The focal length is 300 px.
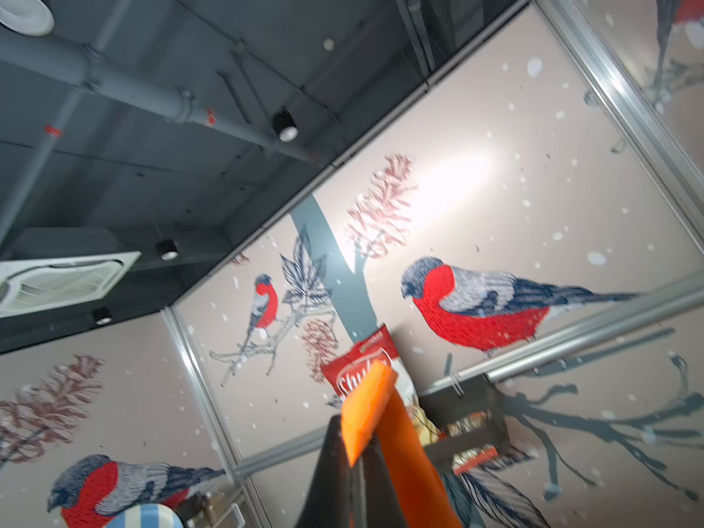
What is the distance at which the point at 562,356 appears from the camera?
0.594 m

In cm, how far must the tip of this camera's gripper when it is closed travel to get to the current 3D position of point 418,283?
60.4

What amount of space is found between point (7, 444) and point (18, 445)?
0.018 metres

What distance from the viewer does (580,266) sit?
0.567 m

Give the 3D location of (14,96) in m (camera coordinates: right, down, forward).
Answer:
(-1.858, -0.860, 1.595)

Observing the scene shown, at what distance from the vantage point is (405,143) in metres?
0.667

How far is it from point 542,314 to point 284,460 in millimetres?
758

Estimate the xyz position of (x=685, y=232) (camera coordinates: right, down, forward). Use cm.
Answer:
(56.7, -5.1, 50.9)

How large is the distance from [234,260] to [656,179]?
94.9 centimetres

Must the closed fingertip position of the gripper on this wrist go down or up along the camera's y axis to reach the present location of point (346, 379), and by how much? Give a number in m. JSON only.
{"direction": "down", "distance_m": 0.183}

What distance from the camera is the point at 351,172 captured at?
72.0cm

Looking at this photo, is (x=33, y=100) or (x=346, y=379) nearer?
(x=346, y=379)

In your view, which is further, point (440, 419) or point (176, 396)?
point (176, 396)

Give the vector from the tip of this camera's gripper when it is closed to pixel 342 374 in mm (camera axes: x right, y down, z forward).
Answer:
(-19, 175, 551)

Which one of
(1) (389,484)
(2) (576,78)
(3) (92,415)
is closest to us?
(1) (389,484)

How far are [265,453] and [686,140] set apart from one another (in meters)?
1.103

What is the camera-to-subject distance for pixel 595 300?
563mm

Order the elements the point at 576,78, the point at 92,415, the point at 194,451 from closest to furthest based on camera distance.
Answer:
the point at 576,78 → the point at 92,415 → the point at 194,451

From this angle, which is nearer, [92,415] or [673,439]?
[673,439]

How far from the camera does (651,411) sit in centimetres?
55.8

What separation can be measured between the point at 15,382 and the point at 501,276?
1072mm

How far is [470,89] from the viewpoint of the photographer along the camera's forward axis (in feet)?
1.993

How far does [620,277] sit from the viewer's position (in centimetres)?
54.8

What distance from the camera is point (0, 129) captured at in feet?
5.504

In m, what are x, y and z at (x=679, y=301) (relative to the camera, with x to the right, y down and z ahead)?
(0.558, 0.059, 0.511)

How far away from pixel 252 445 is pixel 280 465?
103mm

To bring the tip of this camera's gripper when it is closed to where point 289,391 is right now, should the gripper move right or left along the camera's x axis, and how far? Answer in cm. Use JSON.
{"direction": "left", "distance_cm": 17.3}
